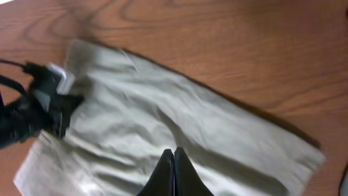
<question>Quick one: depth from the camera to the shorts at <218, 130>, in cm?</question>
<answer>Around 34.4 centimeters.</answer>
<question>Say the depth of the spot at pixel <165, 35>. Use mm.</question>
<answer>Depth: 365 millimeters.</answer>
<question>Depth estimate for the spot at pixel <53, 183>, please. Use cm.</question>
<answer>Looks like 44.7 centimeters.</answer>
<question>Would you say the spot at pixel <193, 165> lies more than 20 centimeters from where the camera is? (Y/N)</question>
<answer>Y</answer>
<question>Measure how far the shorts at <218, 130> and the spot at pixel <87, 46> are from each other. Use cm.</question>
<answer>35.0 centimeters</answer>
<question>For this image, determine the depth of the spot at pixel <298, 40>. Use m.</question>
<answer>The camera is 0.305 meters from the spot at pixel <298, 40>.</answer>
